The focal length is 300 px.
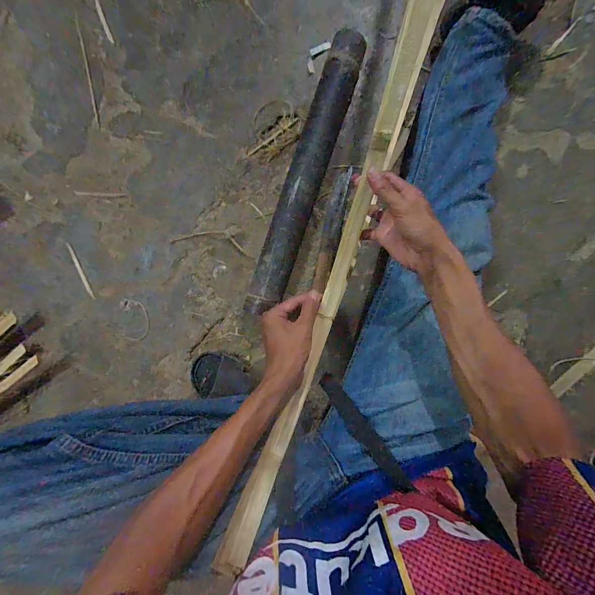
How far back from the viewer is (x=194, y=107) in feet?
2.057

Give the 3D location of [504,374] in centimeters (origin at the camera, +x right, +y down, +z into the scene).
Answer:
(21.0, 7.8, 30.6)

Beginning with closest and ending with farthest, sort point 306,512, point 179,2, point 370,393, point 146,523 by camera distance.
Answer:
1. point 146,523
2. point 306,512
3. point 370,393
4. point 179,2

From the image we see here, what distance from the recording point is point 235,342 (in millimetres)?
652

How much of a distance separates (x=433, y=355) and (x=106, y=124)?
0.769 meters

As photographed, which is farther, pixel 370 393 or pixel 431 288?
pixel 370 393

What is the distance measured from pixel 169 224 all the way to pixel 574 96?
89.6 centimetres

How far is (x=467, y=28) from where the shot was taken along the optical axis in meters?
0.532

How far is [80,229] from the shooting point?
0.643 metres

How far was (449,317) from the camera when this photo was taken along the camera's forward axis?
348mm

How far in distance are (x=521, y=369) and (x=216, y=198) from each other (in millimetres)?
584

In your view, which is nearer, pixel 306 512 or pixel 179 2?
pixel 306 512

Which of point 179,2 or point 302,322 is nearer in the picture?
point 302,322

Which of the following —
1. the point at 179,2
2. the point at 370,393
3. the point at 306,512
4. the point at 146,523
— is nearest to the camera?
the point at 146,523

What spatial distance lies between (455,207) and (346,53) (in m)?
0.366

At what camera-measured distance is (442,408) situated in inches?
15.66

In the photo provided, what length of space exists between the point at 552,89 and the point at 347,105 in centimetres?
43.1

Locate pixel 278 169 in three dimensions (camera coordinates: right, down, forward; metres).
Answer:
(-0.041, -0.269, 0.635)

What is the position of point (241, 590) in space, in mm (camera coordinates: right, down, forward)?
(-45, 232, 239)

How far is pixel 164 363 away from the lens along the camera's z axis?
2.110ft

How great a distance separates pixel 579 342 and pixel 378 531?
653 millimetres

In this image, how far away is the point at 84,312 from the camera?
643 mm

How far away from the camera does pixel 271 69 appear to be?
63.1 cm
